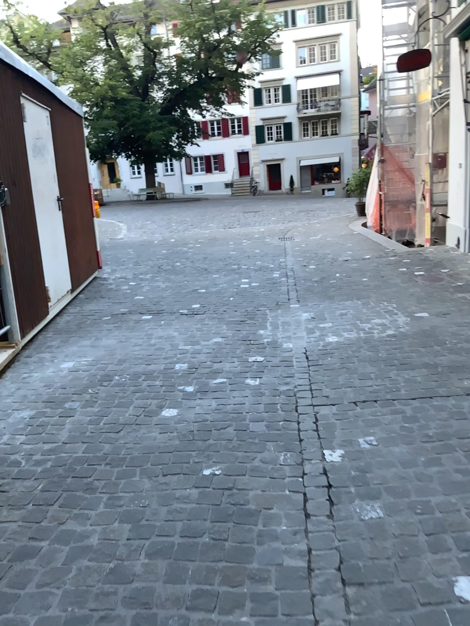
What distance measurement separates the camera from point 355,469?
235 cm

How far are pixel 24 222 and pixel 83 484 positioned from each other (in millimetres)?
2830

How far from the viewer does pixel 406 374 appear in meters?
3.35

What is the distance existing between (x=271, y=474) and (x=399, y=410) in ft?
2.96

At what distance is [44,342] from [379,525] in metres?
3.37

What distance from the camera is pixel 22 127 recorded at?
4551mm

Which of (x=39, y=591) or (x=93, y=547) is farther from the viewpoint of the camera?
(x=93, y=547)

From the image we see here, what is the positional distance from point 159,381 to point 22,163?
7.65ft

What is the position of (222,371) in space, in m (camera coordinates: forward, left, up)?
(3.68, 0.08, -0.46)

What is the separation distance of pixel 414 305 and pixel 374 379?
68.3 inches

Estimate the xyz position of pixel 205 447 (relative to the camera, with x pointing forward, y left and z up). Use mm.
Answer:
(2641, 143, -714)

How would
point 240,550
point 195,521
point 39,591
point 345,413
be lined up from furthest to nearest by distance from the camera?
1. point 345,413
2. point 195,521
3. point 240,550
4. point 39,591

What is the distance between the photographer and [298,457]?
2.50 m

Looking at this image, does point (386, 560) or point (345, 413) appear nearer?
point (386, 560)

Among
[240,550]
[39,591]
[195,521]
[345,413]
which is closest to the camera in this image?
[39,591]

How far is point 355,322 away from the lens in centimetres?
455

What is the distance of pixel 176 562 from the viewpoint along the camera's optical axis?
184 cm

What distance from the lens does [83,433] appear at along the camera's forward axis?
2.85 metres

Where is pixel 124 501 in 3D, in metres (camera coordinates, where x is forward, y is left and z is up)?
(2.21, 0.46, -0.83)

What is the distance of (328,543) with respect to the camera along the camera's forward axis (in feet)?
6.23

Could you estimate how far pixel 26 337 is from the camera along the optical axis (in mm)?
4461

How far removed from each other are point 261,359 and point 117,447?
1.49 metres

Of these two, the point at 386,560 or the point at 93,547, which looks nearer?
the point at 386,560
